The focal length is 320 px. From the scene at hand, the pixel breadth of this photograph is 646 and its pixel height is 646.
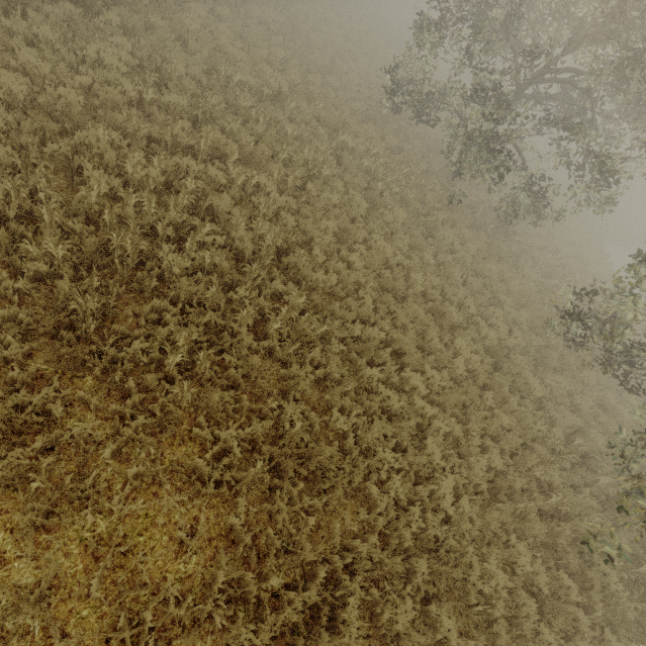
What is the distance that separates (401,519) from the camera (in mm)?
5402

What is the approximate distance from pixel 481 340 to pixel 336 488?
7.15 meters

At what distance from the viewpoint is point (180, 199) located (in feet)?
21.2

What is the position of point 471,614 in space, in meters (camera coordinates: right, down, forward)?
(2.50, 4.89, 5.44)

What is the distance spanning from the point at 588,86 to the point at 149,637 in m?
16.5

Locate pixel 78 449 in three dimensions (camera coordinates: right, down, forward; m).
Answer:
(-3.15, 1.63, 4.17)

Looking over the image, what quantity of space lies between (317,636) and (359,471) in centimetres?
208

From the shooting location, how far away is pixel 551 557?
6821 mm

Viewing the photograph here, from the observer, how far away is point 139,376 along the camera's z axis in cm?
498

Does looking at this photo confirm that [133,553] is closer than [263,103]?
Yes

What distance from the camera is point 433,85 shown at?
15322 millimetres

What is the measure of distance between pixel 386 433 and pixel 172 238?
5637 mm

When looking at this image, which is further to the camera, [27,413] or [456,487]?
[456,487]

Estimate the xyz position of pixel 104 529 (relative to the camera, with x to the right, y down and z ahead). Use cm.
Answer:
(-263, 248, 390)

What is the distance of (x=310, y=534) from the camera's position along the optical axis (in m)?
4.98

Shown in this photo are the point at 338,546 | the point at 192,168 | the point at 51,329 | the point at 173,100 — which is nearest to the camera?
the point at 51,329

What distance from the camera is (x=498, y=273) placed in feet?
43.3

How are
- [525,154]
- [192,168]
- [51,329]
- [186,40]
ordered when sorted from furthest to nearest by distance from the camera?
[525,154] > [186,40] > [192,168] > [51,329]

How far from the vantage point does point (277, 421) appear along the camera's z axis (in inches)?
224

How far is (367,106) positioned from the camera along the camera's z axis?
16866mm

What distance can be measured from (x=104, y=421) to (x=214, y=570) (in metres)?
2.47

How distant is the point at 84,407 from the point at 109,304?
1.53 metres

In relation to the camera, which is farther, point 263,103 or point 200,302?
point 263,103
